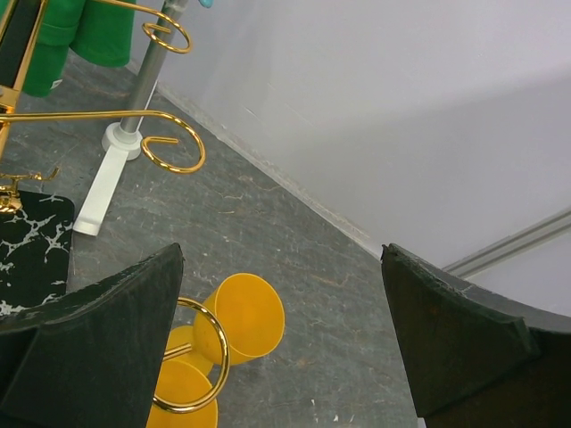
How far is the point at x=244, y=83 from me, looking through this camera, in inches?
~25.1 inches.
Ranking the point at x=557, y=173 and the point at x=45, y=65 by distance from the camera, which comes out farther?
The point at x=557, y=173.
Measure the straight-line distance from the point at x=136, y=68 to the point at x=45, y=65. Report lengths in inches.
~12.2 inches.
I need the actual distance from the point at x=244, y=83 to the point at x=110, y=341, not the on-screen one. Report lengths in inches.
~24.2 inches.
